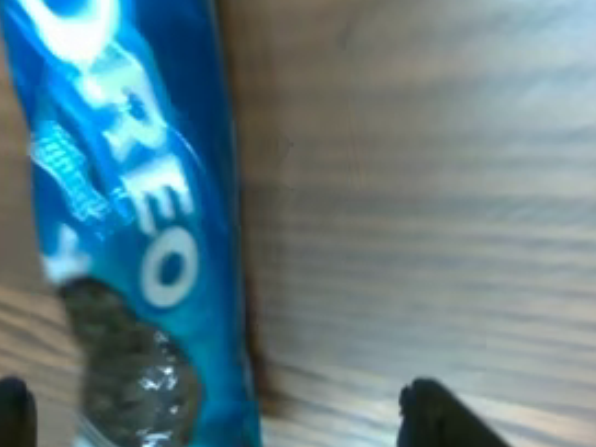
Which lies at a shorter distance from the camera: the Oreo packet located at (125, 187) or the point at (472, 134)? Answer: The Oreo packet located at (125, 187).
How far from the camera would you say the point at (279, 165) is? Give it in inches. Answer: 7.1 inches.
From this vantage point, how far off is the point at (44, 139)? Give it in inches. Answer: 5.8 inches.
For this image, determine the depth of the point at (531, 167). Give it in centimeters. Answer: 17.5 centimeters.
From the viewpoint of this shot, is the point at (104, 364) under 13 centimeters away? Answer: Nope.
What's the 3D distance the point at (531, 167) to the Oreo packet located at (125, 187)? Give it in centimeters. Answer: 9.5 centimeters.
